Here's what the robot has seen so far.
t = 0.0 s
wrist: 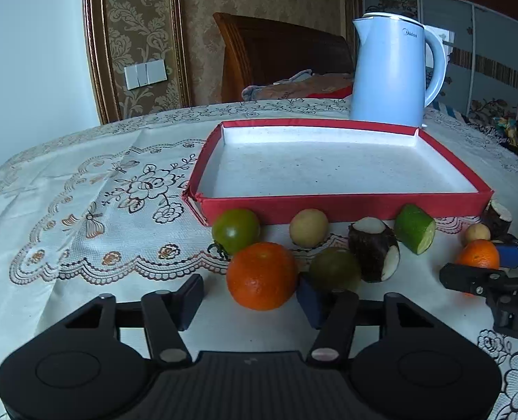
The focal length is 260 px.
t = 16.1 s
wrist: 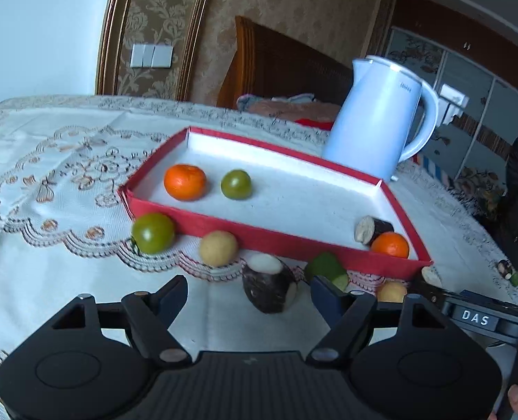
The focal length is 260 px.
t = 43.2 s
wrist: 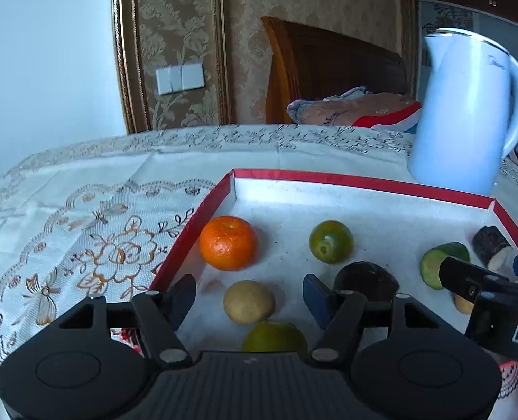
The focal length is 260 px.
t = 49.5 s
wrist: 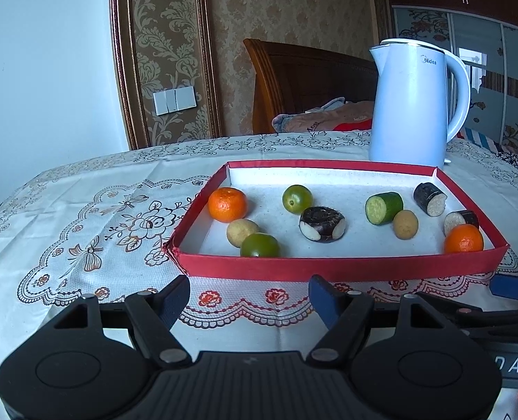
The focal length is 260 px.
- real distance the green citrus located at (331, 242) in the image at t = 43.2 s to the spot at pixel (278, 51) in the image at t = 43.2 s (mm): 1021
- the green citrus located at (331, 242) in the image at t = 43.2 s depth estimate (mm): 178
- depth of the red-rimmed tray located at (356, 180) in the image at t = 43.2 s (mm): 240
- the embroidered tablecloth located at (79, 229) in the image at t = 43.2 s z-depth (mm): 232
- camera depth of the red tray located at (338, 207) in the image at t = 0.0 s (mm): 200
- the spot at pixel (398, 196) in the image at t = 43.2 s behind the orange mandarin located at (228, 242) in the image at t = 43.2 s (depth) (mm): 63
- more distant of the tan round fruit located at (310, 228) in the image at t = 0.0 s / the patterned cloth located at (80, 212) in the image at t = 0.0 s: patterned cloth
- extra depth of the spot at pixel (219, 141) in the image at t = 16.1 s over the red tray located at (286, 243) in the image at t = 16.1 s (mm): 142
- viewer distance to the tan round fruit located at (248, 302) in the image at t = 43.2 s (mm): 140
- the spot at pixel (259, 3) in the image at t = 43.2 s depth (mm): 864
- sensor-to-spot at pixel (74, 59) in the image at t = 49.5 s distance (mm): 603
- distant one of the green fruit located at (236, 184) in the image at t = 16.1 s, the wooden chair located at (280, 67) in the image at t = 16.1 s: wooden chair
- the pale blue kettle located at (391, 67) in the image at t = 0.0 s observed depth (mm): 348
